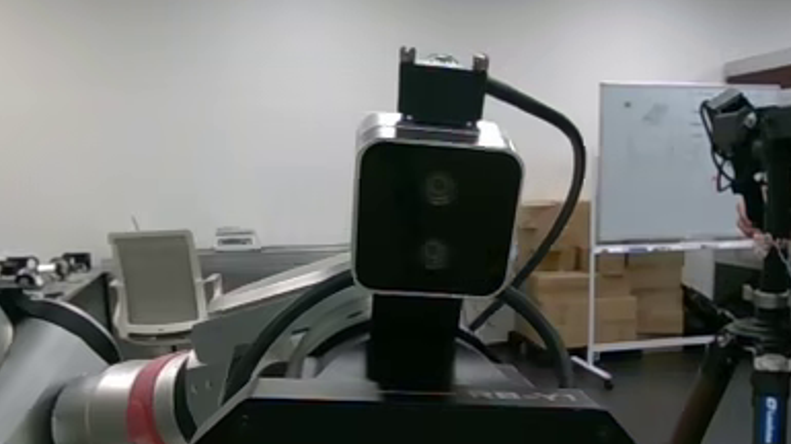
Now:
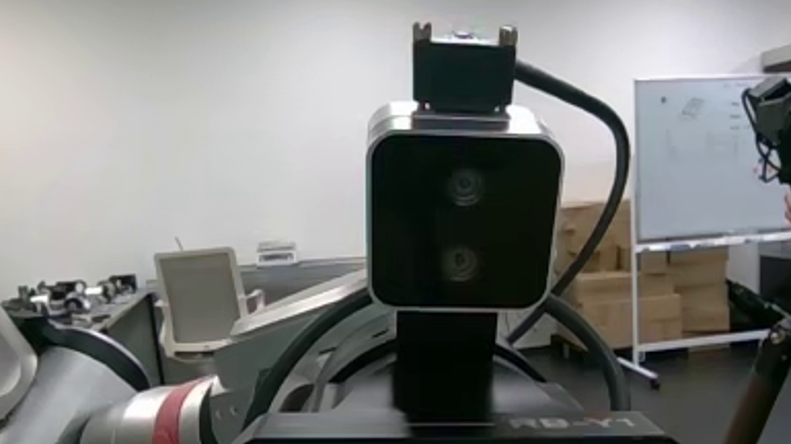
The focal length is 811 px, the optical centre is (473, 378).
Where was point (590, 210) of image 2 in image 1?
[550, 210]
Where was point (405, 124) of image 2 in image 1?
[390, 133]
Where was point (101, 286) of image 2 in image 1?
[54, 263]
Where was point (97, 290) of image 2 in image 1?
[50, 267]
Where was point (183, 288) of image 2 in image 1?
[139, 269]
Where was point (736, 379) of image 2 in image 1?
[687, 381]
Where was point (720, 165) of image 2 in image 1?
[680, 171]
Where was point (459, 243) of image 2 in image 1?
[432, 237]
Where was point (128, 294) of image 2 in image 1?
[82, 273]
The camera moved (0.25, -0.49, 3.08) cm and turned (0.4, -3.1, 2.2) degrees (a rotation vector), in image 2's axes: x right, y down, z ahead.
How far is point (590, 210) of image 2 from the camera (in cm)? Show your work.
Match in image 1: (550, 210)
Lens distortion: small
Without the rotation = (550, 210) rotated by (-0.4, 3.1, -2.2) degrees = (588, 211)
Parallax in x = 588 - 590 = -2 px, too small to triangulate
Depth by eye: about 501.6 cm
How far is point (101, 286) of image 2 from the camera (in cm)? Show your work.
Match in image 1: (54, 263)
Lens distortion: small
Without the rotation = (54, 263) rotated by (-0.4, 3.1, -2.2) degrees = (105, 287)
Parallax in x = 105 - 101 = 4 px, too small to triangulate
Depth by eye: about 447.3 cm
